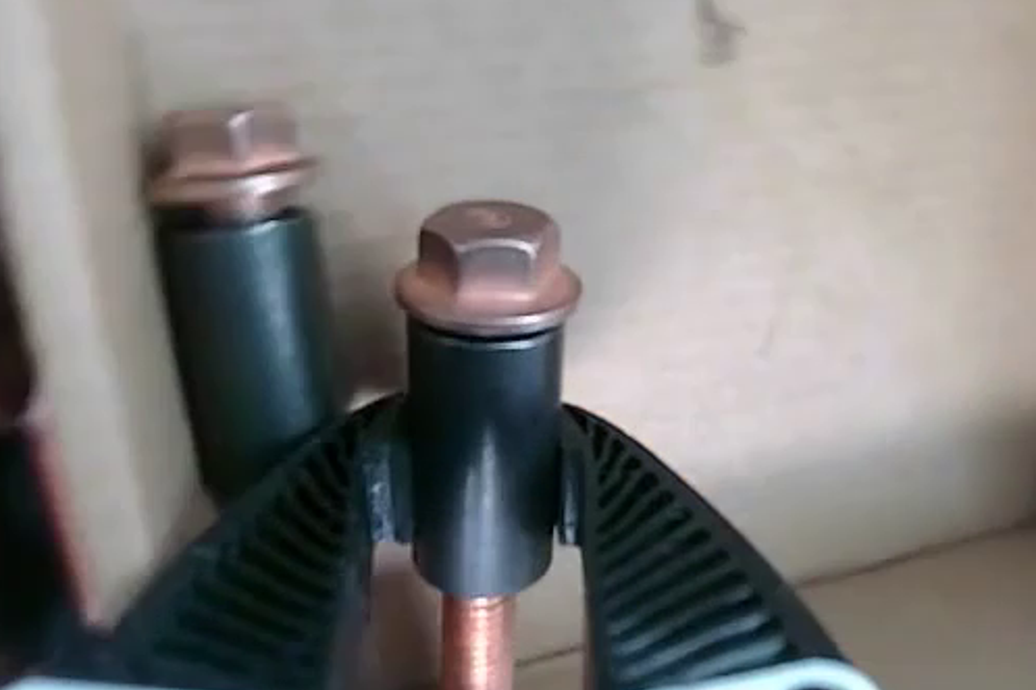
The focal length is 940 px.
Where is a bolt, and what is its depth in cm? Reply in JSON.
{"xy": [236, 163], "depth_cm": 12.6}
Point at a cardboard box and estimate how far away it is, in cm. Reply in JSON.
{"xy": [818, 46], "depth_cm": 16.7}
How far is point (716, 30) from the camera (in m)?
0.160
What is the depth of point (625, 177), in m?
0.159
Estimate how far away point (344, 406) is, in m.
0.150
